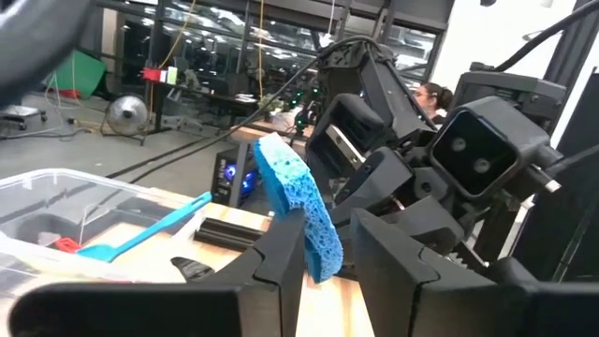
**Question:** Gripper needs to go left or right to reach the bright-blue sponge at [292, 190]? Return JSON.
**Answer:** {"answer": "left"}

**Question:** How far in the gripper's pointing direction does the blue brush at [105, 253] lie beyond the fingertips, in cm? Return JSON.
**Answer:** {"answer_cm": 25.0}

**Question:** Tell me which way, left or right, the TCP should go for the blue brush at [105, 253]. Return JSON.
**Answer:** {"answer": "left"}

